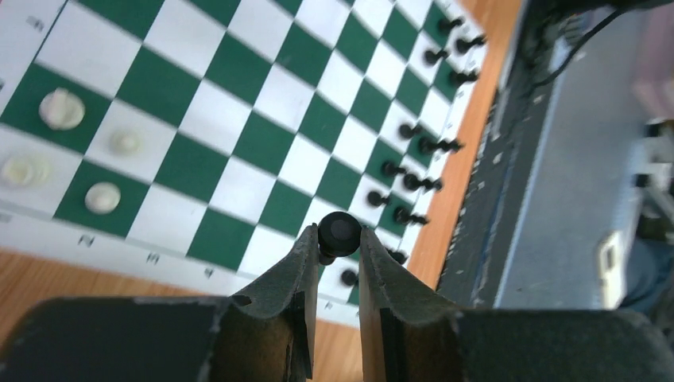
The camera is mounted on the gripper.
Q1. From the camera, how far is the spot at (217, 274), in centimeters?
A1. About 24.2 cm from the camera.

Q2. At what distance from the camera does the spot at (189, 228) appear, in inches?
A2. 9.0 in.

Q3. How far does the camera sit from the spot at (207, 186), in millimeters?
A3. Roughly 231 mm from the viewpoint.

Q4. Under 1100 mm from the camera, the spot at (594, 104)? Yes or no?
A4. Yes

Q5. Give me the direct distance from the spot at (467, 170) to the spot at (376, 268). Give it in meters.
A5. Around 0.323 m, point to point.

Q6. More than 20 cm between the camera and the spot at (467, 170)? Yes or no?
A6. Yes

